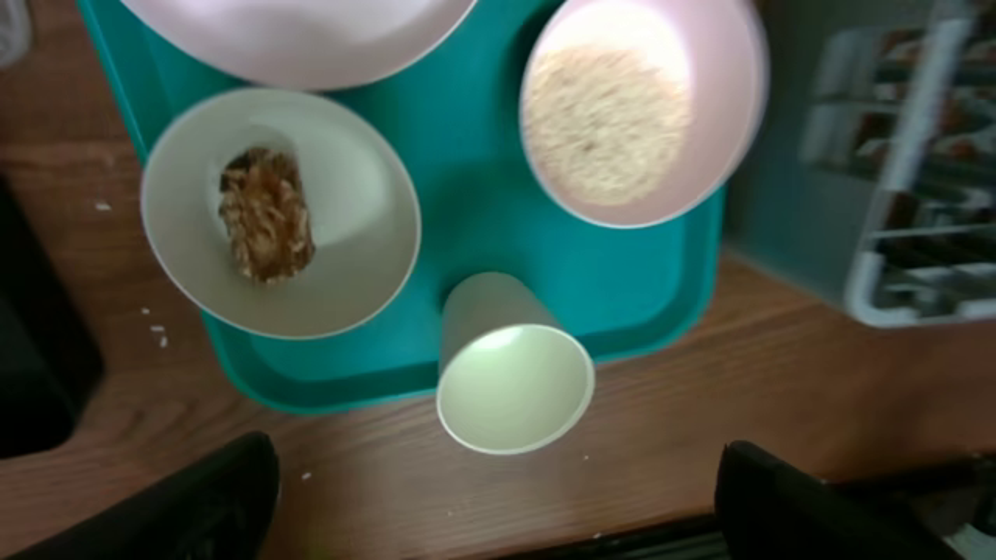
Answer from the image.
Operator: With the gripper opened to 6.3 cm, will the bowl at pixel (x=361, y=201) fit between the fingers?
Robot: nope
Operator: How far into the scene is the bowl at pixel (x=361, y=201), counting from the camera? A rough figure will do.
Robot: 26 cm
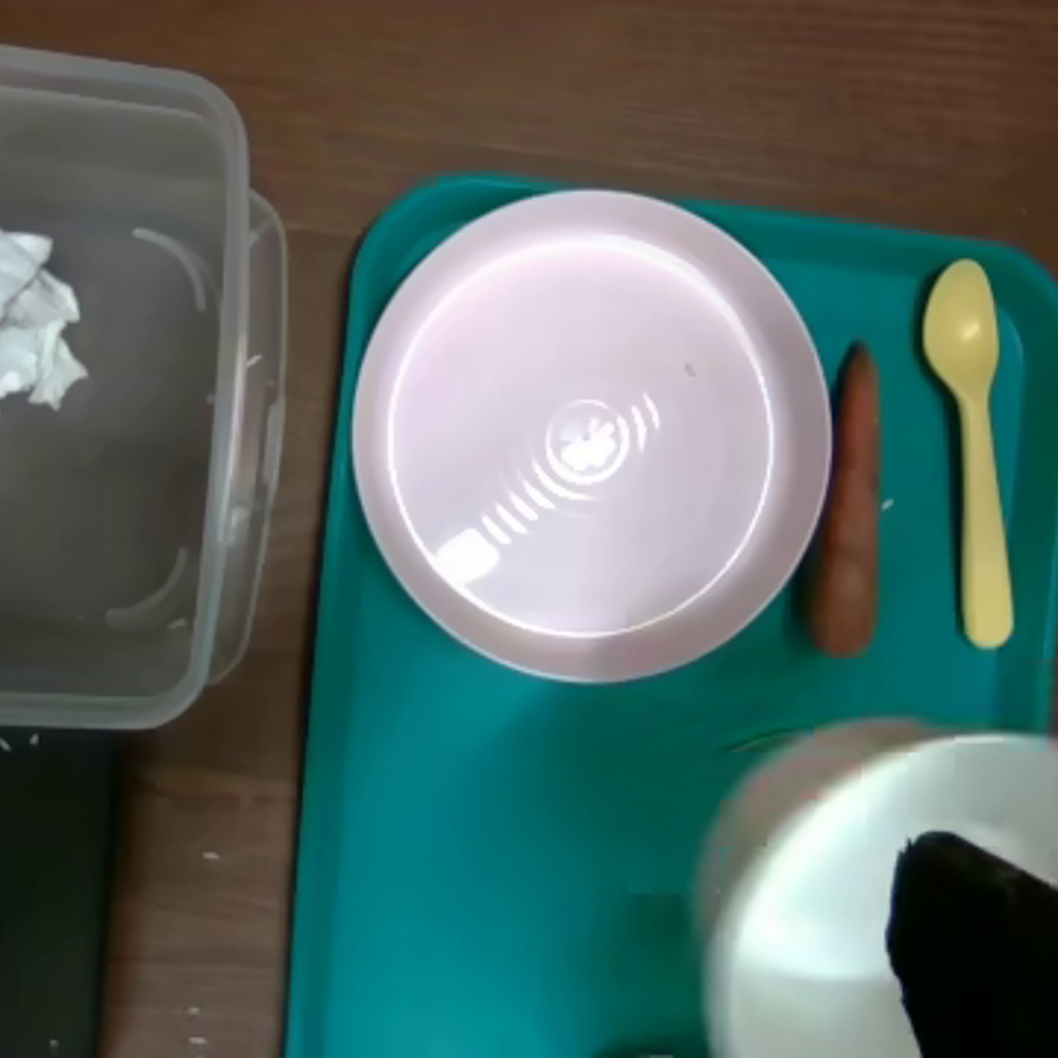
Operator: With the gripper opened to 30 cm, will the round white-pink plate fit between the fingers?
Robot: yep
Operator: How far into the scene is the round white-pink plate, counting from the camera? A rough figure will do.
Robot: 38 cm
